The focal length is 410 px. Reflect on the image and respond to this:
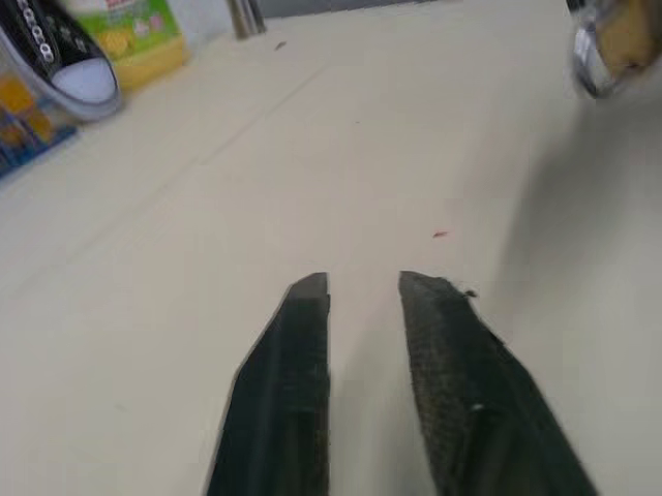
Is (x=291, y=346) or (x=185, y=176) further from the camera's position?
(x=185, y=176)

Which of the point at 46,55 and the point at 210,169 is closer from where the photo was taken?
the point at 210,169

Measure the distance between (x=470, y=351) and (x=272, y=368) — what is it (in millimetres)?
32

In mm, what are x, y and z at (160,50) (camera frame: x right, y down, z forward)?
(-233, -272, 550)

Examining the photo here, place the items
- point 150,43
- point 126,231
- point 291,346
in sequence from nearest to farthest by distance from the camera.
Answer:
point 291,346
point 126,231
point 150,43

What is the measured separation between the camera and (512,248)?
0.568 feet

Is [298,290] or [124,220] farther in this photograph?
[124,220]

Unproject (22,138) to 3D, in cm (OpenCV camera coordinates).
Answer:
(-34.0, -12.1, 44.0)

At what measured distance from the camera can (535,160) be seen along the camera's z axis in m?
0.212

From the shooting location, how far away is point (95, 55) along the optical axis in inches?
18.72

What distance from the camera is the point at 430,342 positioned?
0.245ft

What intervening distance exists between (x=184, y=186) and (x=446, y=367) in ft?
0.899

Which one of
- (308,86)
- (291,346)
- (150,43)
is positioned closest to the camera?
(291,346)

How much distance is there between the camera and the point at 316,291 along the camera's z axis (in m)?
0.083

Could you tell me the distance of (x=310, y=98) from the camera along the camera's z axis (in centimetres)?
36.7

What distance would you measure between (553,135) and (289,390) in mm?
223

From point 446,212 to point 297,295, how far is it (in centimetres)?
13.8

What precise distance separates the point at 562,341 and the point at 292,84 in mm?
356

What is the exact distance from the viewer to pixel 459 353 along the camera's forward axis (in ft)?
0.215

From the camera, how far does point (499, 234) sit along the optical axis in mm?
181

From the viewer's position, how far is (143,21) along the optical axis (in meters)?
0.522

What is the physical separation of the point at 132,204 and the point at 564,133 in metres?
0.287

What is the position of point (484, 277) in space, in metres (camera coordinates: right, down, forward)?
(0.062, 0.012, 0.165)
